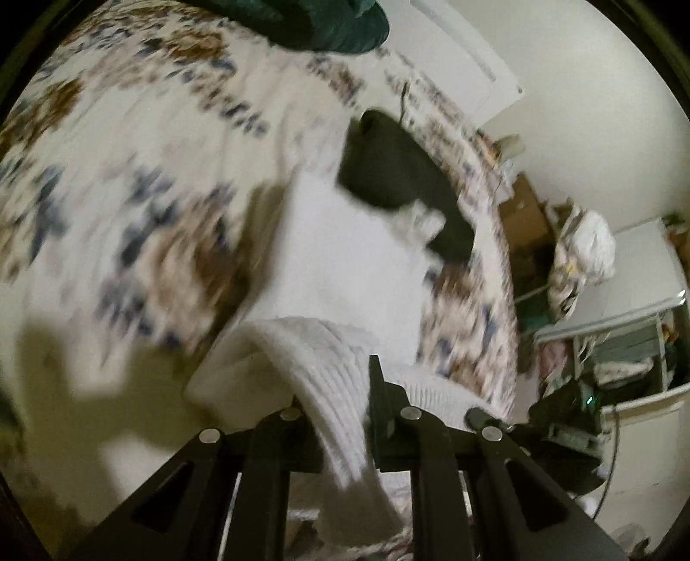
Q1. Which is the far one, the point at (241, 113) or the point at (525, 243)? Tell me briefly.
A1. The farther one is the point at (525, 243).

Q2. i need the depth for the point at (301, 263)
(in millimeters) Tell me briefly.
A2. Roughly 246 mm.

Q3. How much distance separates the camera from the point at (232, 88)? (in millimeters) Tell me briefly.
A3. Looks like 283 mm.

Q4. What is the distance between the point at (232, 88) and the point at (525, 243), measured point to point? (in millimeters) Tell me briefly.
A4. About 2073 mm, straight-line.

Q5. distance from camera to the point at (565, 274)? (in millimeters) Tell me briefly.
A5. Around 1242 mm.

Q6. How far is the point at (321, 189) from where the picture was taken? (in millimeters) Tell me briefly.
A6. The depth is 288 mm.

